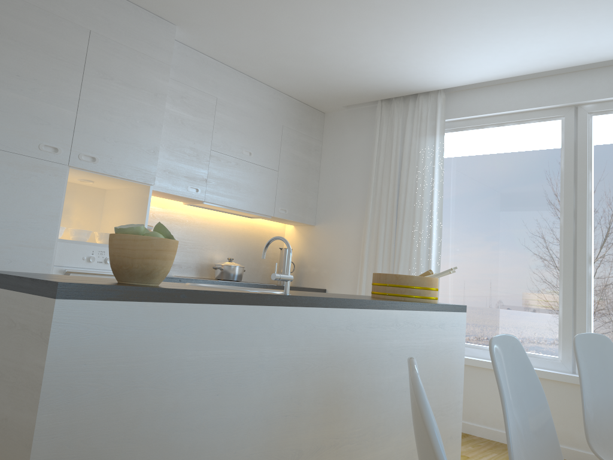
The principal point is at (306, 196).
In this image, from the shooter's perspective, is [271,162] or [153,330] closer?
[153,330]

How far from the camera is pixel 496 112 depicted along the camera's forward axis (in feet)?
13.9

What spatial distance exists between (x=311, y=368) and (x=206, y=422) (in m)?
0.50

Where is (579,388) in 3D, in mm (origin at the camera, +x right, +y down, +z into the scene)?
(1816, 1277, 3528)

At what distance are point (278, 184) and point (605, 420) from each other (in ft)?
10.7

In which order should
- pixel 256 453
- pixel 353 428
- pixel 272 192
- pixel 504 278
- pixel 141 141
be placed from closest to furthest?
pixel 256 453, pixel 353 428, pixel 141 141, pixel 504 278, pixel 272 192

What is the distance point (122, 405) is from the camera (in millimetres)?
1368

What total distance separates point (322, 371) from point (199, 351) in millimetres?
624

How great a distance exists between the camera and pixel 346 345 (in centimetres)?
214

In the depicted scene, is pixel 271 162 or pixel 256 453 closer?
pixel 256 453

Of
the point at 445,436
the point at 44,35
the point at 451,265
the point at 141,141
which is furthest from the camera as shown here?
the point at 451,265

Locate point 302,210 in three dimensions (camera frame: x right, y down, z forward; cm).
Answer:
(-4, 13, 507)

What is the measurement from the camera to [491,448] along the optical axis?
11.8 feet

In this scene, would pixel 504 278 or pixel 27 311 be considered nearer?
pixel 27 311

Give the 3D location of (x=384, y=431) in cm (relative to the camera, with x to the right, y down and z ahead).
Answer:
(34, 104, 234)

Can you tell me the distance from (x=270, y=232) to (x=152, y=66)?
2212 millimetres

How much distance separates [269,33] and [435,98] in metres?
1.63

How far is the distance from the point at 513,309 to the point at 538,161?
1.14 metres

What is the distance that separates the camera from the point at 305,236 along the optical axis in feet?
17.3

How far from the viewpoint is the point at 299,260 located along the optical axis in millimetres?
5254

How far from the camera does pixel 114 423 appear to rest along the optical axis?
53.1 inches

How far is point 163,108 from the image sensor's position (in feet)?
12.0

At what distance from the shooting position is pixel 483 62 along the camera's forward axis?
12.8 feet
